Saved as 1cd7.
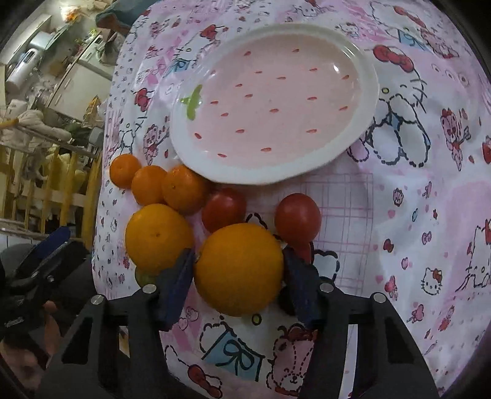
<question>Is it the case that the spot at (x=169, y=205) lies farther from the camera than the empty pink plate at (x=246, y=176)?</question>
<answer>Yep</answer>
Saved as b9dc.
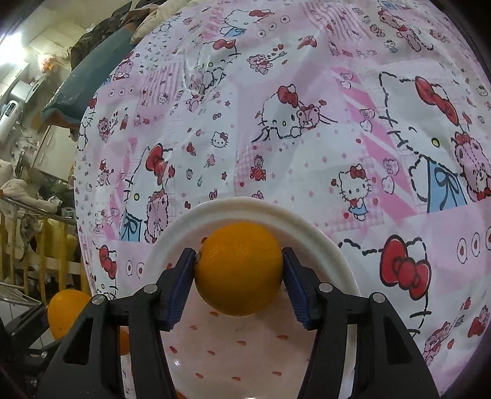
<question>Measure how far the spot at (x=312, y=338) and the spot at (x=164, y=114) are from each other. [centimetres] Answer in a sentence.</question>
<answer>The estimated distance from the spot at (x=164, y=114) to the spot at (x=312, y=338) is 32.5 cm.</answer>
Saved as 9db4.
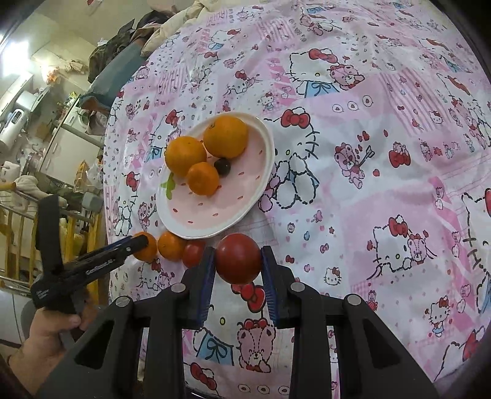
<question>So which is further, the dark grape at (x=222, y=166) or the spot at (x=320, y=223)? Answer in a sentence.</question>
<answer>Ranking the dark grape at (x=222, y=166) and the spot at (x=320, y=223) by depth, the farther comes out as the dark grape at (x=222, y=166).</answer>
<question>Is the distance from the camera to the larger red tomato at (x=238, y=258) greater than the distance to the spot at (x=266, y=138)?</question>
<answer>Nope</answer>
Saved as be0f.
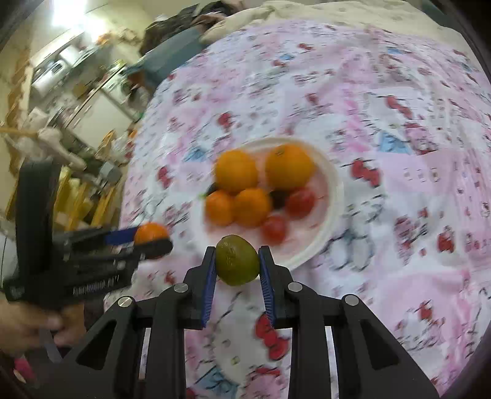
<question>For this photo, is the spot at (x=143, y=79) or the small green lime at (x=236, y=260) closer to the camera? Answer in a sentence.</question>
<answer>Between the spot at (x=143, y=79) and the small green lime at (x=236, y=260), the one that comes first in depth is the small green lime at (x=236, y=260).</answer>
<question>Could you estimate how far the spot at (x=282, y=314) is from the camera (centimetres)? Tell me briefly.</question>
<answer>The scene depth at the spot at (x=282, y=314) is 6.7 cm.</answer>
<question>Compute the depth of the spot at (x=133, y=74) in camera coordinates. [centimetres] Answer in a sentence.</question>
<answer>Looking through the camera, the spot at (x=133, y=74) is about 37.2 cm away.</answer>
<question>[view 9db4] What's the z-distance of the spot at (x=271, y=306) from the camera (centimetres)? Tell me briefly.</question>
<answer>The spot at (x=271, y=306) sits 7.1 cm from the camera.</answer>
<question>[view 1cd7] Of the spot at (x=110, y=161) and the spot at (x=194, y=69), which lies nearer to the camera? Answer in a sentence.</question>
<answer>Of the spot at (x=110, y=161) and the spot at (x=194, y=69), the one in front from the camera's view is the spot at (x=194, y=69).</answer>
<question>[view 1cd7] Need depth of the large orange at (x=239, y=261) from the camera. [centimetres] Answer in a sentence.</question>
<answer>The large orange at (x=239, y=261) has a depth from the camera of 9.6 cm.</answer>
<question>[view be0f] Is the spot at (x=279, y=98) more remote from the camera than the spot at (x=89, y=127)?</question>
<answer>Nope</answer>
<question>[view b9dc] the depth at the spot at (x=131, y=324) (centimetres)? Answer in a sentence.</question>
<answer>The camera sees the spot at (x=131, y=324) at a depth of 5.2 cm.</answer>
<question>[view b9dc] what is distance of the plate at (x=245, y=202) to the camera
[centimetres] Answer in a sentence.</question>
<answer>The distance between the camera and the plate at (x=245, y=202) comes out to 13.9 cm.</answer>
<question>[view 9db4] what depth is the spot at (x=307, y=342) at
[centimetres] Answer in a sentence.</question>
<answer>From where the picture was taken, the spot at (x=307, y=342) is about 4.6 cm away.</answer>
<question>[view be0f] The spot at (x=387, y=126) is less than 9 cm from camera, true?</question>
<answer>Nope</answer>
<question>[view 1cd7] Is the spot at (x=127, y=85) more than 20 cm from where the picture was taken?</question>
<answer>Yep</answer>
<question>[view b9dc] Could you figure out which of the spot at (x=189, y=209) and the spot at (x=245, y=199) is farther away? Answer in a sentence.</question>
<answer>Of the spot at (x=189, y=209) and the spot at (x=245, y=199), the more distant from the viewpoint is the spot at (x=189, y=209).</answer>
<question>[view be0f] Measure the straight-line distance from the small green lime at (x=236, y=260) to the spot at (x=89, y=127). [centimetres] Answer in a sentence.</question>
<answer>The straight-line distance between the small green lime at (x=236, y=260) and the spot at (x=89, y=127) is 259.5 cm.</answer>
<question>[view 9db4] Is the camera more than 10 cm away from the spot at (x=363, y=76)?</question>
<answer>Yep</answer>
